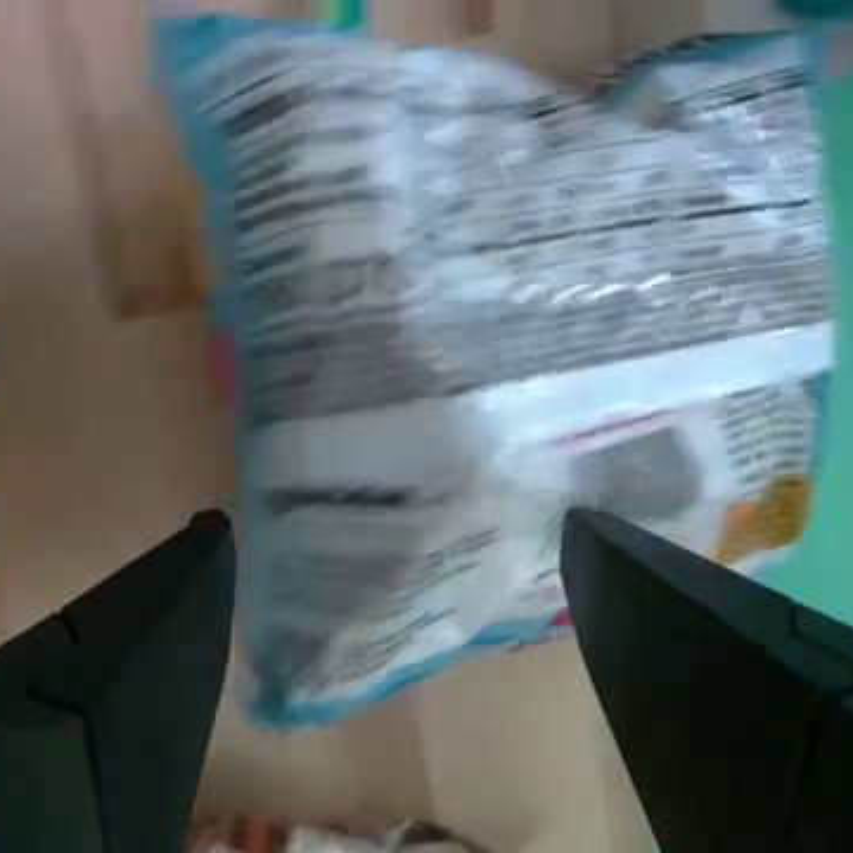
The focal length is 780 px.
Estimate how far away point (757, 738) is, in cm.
7.2
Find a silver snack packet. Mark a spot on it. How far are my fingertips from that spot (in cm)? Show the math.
Where the fingertips would meet: at (419, 556), depth ≈ 10.9 cm
Silver snack packet: at (515, 356), depth ≈ 11.3 cm
Ahead = object depth − fingertip depth = 11.3 − 10.9 = 0.4 cm
Right of the fingertips ≈ 1.4 cm
Down from the fingertips ≈ -2.8 cm
Total distance = √(ahead² + right² + down²) = √(0.4² + 1.4² + (-2.8)²) = 3.2 cm
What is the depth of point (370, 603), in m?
0.114
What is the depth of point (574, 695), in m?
0.184
